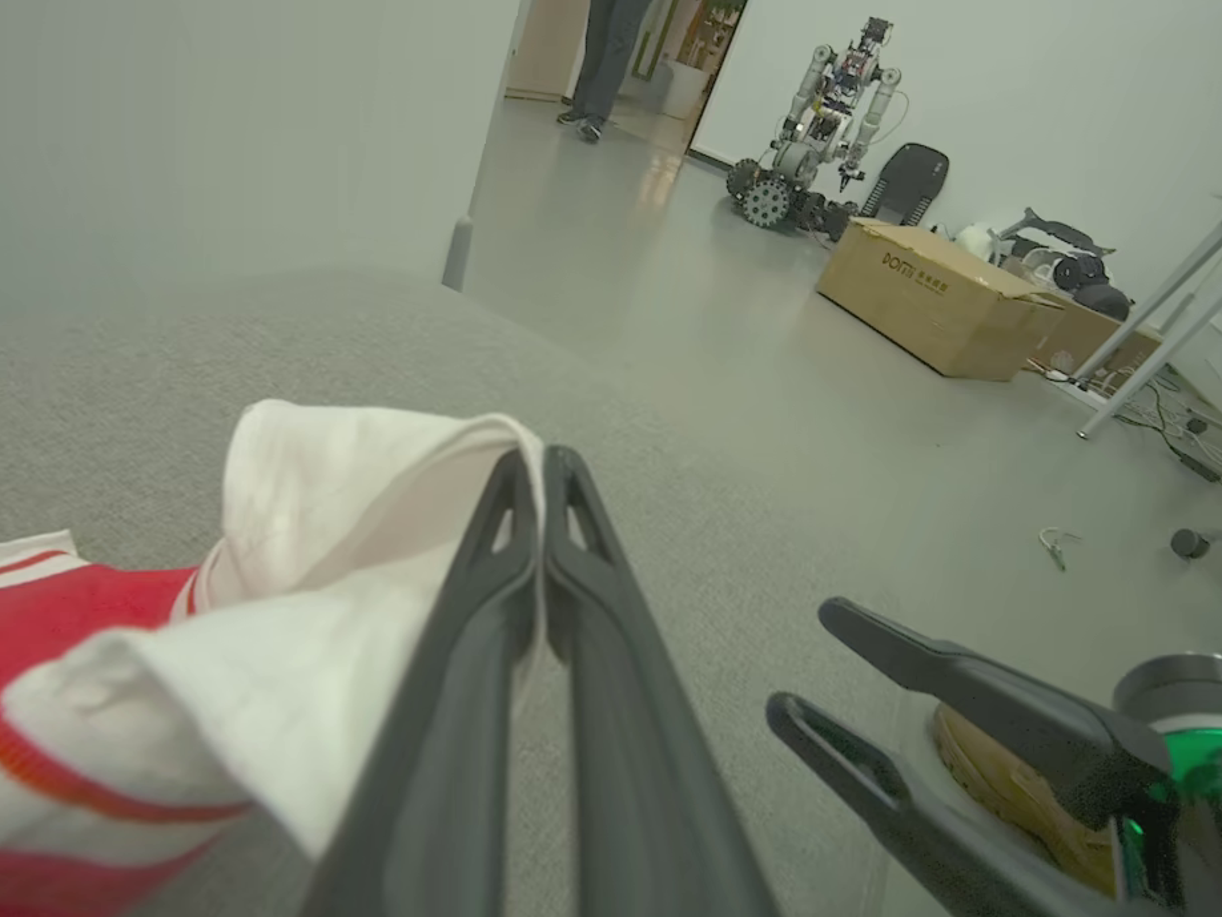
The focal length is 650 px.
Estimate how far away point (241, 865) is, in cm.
17.8
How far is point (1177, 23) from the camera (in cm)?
249.1
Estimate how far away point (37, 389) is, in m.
0.30
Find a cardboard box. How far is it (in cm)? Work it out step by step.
Location: (932, 298)
Edges: (836, 250), (1032, 353)
Span in the image = √((1032 − 836)² + (353 − 250)²) = 221 px
Actual span ≈ 74.3 cm
Depth = focal length × actual span ÷ span in the image = 650 × 74.3 ÷ 221 = 218.5 cm
